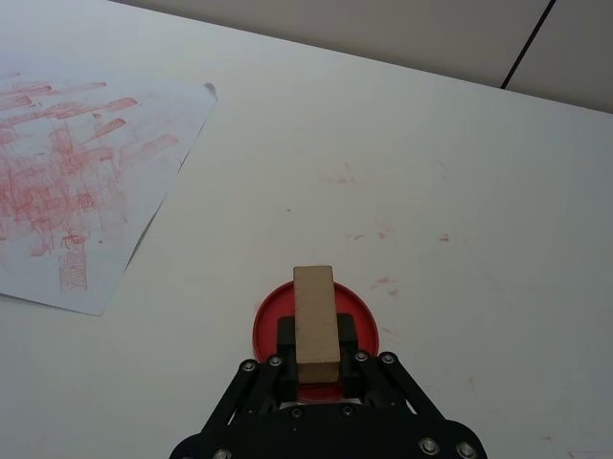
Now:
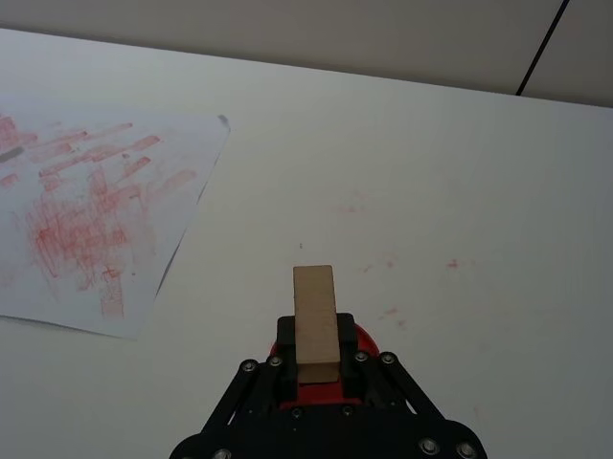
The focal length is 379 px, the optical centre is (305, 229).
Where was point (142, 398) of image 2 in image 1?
[107, 380]
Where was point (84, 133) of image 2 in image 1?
[48, 87]
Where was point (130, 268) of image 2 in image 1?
[97, 234]
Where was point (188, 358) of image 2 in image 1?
[163, 336]
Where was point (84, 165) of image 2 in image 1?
[46, 122]
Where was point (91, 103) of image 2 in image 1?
[57, 58]
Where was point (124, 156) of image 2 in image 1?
[94, 115]
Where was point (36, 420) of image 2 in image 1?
out of view
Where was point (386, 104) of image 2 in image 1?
[379, 89]
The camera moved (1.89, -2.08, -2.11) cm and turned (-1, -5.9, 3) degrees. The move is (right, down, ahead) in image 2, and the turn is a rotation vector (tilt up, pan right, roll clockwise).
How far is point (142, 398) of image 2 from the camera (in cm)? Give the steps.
Match in image 1: (107, 380)
Lens distortion: small
Without the rotation = (107, 380) rotated by (1, 5.9, -3) degrees = (163, 374)
Shift in y = 374 - 398 = -24 px
Pixels from centre = 374 - 229 = 145 px
Depth = (focal length * move down - pixels from centre * move ahead) / shift = (379 * (-2.08) - 145 * (-2.11)) / (-24) = (-788.32 - (-305.95)) / (-24) = -482.37 / (-24) = 20.1 cm
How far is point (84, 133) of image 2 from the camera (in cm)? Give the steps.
Match in image 1: (48, 87)
Lens distortion: small
Without the rotation = (48, 87) rotated by (1, 5.9, -3) degrees = (93, 100)
Shift in y = 100 - 133 = -33 px
Pixels from centre = 100 - 229 = -129 px
Depth = (focal length * move down - pixels from centre * move ahead) / shift = (379 * (-2.08) - (-129) * (-2.11)) / (-33) = (-788.32 - 272.19) / (-33) = -1060.51 / (-33) = 32.1 cm
